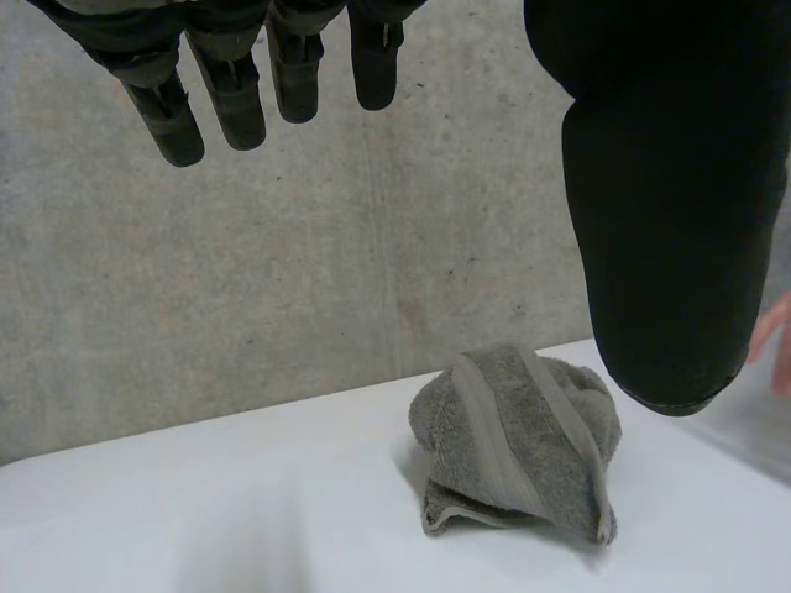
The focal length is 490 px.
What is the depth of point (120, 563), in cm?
41.4
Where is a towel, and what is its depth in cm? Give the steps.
Location: (517, 426)
Opposite edges: (417, 437), (615, 447)
Size in pixels = √((615 - 417)² + (447 - 437)²) = 198 px
Real size ≈ 17.2 cm
Distance from the camera = focal length · real size / size in pixels = 490 · 17.2 / 198 = 42.6 cm
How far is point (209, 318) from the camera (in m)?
0.66
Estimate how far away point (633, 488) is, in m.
0.43
